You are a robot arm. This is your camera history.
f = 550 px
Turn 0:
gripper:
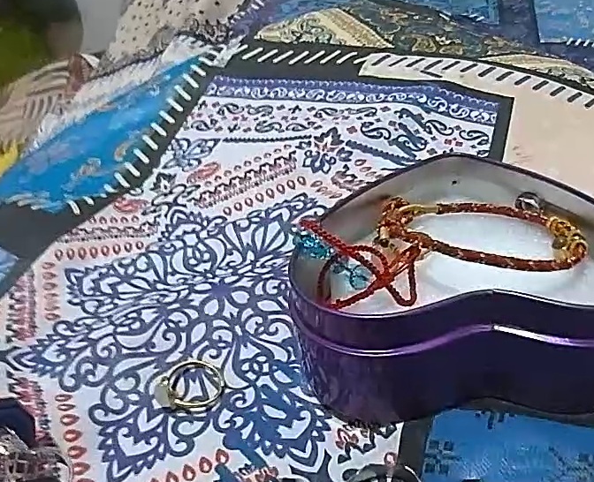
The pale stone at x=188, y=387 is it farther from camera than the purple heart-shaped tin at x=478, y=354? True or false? True.
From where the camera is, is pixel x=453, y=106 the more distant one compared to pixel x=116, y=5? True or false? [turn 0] False.
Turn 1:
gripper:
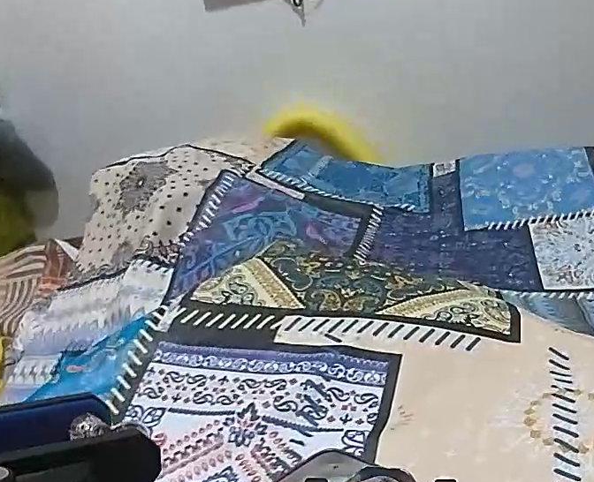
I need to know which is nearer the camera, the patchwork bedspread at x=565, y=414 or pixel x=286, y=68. The patchwork bedspread at x=565, y=414.
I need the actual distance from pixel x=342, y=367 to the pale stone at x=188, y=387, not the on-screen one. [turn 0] About 5.5 cm.
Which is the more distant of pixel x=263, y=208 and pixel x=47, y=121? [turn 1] Pixel x=47, y=121.
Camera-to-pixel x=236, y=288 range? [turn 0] About 19.0 cm.
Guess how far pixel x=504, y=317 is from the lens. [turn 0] About 12.1 cm.
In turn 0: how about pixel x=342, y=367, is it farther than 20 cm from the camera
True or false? False.
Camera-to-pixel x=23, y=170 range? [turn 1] About 168.3 cm.
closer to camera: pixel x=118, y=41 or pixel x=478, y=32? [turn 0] Pixel x=478, y=32.
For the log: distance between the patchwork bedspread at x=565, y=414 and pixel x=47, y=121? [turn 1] About 181.5 cm.
